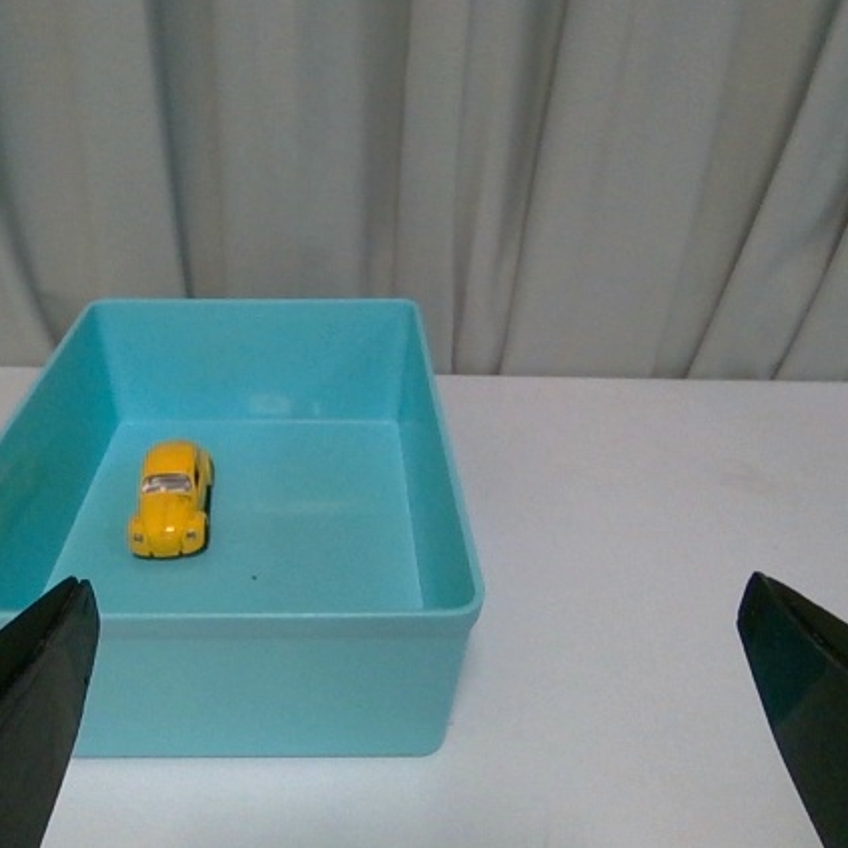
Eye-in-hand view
How wide does the small glossy yellow beetle toy at 171,498 measure (inches)?
1.7 inches or so.
What's the depth to the small glossy yellow beetle toy at 171,498 (inches)?
Close to 18.7 inches.
